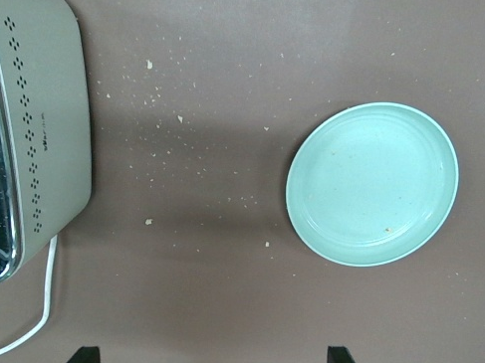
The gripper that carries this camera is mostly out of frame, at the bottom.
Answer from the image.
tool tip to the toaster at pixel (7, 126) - 8.7 inches.
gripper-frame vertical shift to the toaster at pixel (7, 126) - Up by 4.4 inches.
